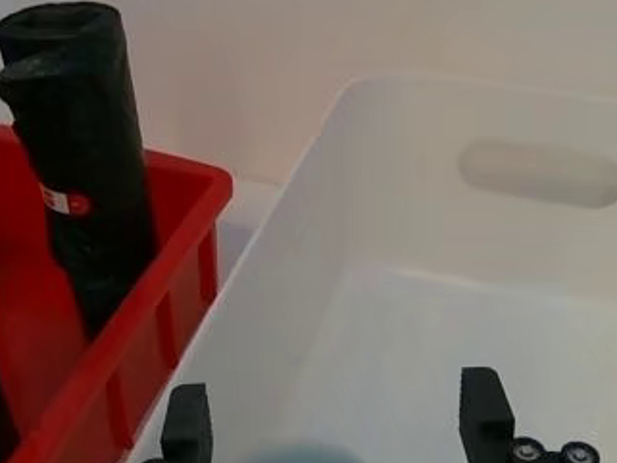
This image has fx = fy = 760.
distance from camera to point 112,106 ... 291mm
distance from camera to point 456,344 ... 370mm
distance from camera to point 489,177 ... 370mm
